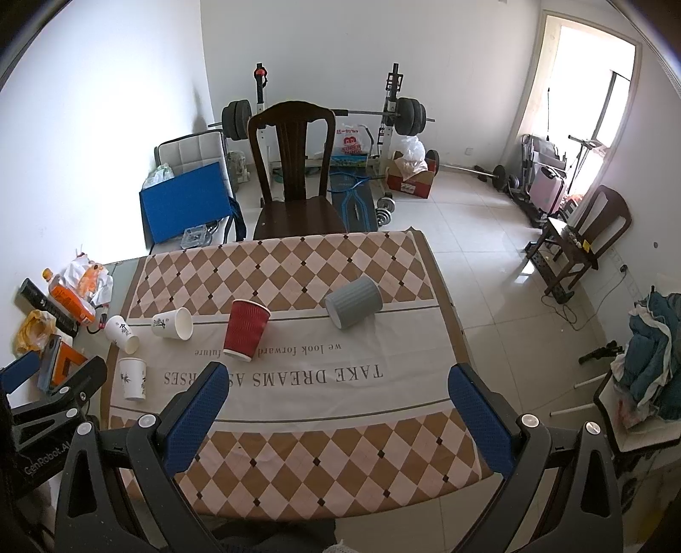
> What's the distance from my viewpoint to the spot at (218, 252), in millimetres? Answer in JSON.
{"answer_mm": 700}
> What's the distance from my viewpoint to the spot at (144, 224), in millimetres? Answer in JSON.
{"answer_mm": 1039}
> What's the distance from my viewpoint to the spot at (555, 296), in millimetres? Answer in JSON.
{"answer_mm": 1555}
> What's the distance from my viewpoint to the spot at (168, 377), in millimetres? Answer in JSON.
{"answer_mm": 486}
